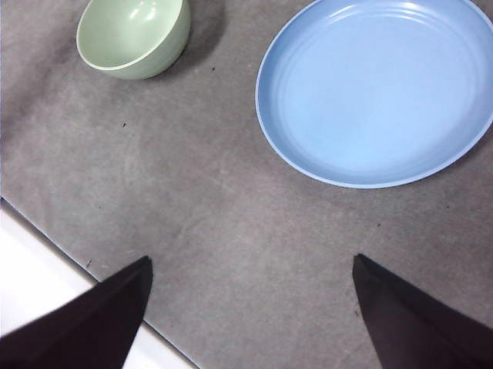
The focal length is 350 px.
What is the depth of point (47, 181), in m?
0.415
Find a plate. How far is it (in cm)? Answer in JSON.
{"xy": [375, 88], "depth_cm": 31.2}
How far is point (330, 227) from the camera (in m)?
0.294
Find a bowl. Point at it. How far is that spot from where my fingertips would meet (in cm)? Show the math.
Where the fingertips would meet: pixel (255, 266), depth ≈ 12.3 cm
Bowl: pixel (135, 36), depth ≈ 44.2 cm
Forward = object depth - fingertip depth = 44.2 - 12.3 = 31.9 cm
Right of the fingertips ≈ -15.0 cm
Down from the fingertips ≈ -21.6 cm
Straight-line distance = √(forward² + right² + down²) = √(31.9² + (-15.0)² + (-21.6)²) = 41.3 cm
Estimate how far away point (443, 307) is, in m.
0.085
